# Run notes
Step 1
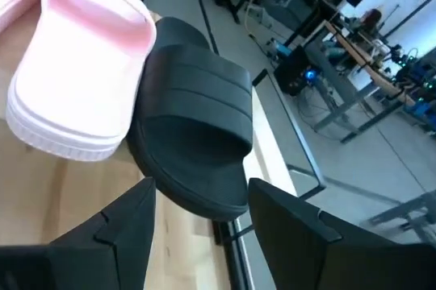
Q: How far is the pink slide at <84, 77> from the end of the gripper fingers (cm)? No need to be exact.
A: 13 cm
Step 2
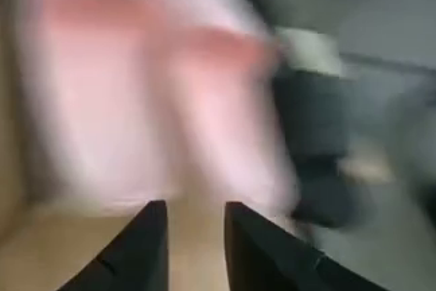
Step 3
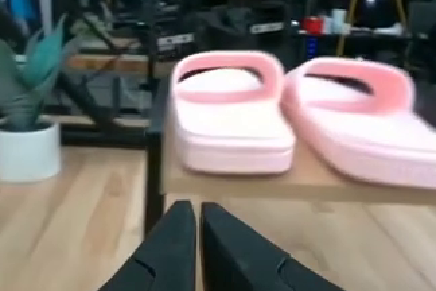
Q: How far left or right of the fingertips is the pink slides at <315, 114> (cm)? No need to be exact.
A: right by 11 cm
